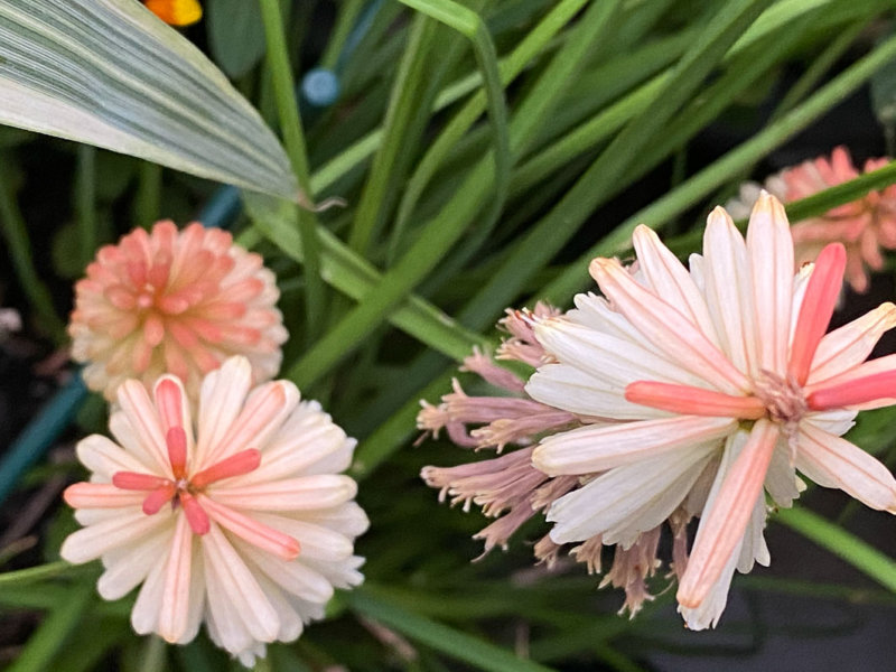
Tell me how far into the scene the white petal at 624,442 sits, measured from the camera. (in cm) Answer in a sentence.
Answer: The depth is 18.9 cm.
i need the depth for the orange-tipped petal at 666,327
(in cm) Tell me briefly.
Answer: Somewhere near 19.5 cm.
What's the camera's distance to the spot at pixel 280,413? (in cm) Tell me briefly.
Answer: Looks like 25.2 cm.
